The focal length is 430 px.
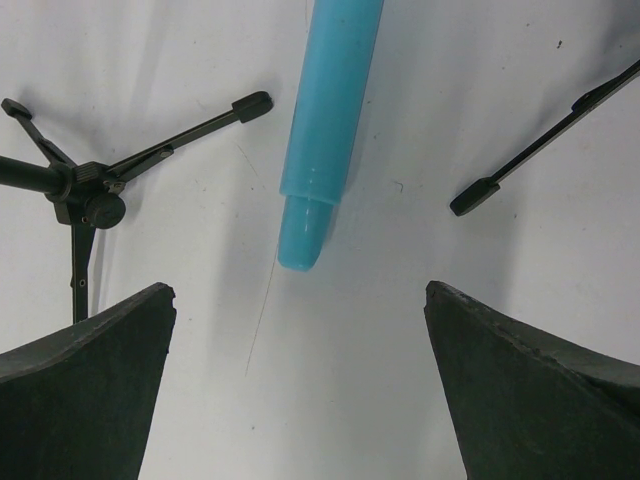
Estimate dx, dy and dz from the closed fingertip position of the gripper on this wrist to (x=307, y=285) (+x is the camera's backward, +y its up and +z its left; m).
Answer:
(-0.084, -0.007, 0.000)

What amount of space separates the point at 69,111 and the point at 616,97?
1.082 feet

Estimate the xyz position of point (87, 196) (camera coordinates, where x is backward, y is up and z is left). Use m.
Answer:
(-0.242, 0.025, 0.135)

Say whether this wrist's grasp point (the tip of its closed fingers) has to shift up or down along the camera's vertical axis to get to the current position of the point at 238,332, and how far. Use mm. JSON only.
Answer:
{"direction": "down", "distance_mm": 35}

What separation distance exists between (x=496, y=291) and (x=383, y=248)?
57 mm

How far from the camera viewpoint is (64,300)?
0.285m

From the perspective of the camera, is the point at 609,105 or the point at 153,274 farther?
the point at 153,274

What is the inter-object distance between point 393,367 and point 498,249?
7.6cm

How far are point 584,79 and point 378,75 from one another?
96 mm

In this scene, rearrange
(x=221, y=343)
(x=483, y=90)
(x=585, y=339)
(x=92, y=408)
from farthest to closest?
(x=221, y=343) > (x=483, y=90) > (x=585, y=339) > (x=92, y=408)

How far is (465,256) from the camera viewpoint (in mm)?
210

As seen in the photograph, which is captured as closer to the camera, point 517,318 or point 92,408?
point 92,408

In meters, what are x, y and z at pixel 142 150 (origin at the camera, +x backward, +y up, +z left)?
(-0.250, 0.053, 0.106)

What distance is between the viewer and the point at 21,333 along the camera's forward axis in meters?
0.295

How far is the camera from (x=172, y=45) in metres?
0.276

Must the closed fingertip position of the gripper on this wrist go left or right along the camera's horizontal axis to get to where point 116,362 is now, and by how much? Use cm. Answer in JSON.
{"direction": "left", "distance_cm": 4.1}

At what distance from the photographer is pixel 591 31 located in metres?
0.202

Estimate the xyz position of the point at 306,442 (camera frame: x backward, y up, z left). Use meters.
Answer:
(-0.226, -0.107, 0.007)

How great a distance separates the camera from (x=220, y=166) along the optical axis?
25.6 cm

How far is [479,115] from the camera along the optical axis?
0.214 m

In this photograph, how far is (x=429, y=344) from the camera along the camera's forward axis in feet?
0.694

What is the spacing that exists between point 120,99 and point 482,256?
0.249 metres

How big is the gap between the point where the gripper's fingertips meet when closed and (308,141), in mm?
87

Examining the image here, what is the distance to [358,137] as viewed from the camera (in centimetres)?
23.2

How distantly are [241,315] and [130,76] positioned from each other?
18.0cm

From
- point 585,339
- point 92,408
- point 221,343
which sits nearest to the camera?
point 92,408

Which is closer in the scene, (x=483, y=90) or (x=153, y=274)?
(x=483, y=90)
